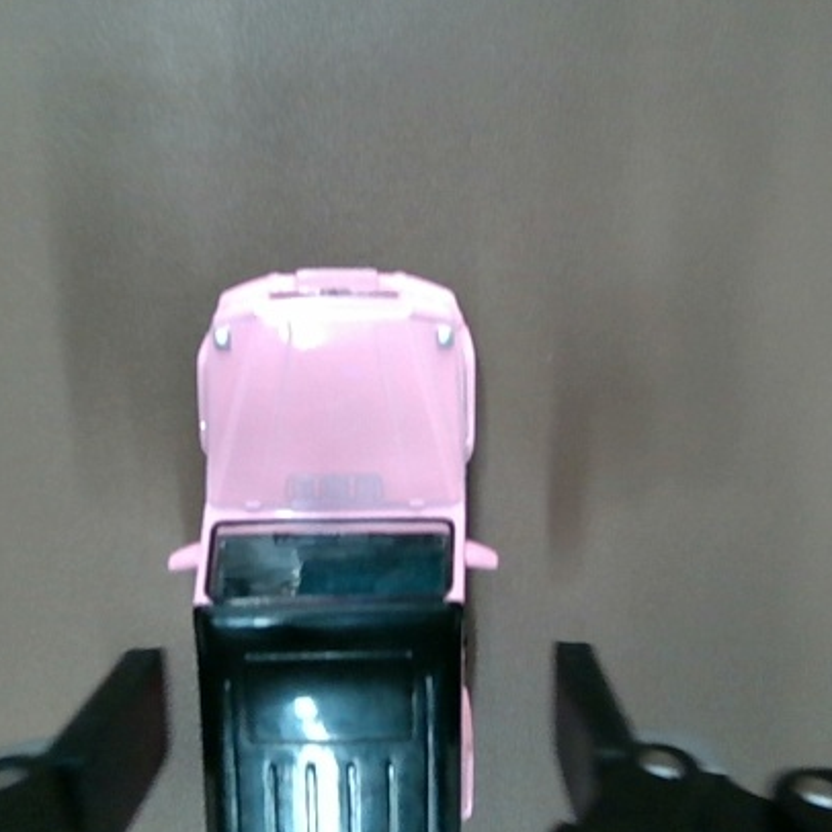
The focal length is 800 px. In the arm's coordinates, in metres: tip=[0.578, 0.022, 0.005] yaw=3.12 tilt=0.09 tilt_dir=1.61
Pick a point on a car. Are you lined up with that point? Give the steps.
Car: at (335, 550)
Where the gripper would land: (362, 673)
Error right in the picture ≈ -0.001 m
Error up in the picture ≈ 0.039 m
Picture right, in the arm's axes = (cos(yaw), sin(yaw)) = (cos(3.12), sin(3.12)) = (-1.000, 0.022)
Picture up, in the arm's axes = (-sin(yaw), cos(yaw)) = (-0.022, -1.000)
Move = error right × picture right + error up × picture up = -0.001 × (-1.000, 0.022) + 0.039 × (-0.022, -1.000) = (0.000, -0.039) m
New position = tip + move = (0.578, 0.022) + (0.000, -0.039) = (0.578, -0.017) m
Length of the move = √(0.000² + (-0.039)²) = 0.039 m
Lined up (within 0.02 m)? 0.039 ≥ 0.02, so no
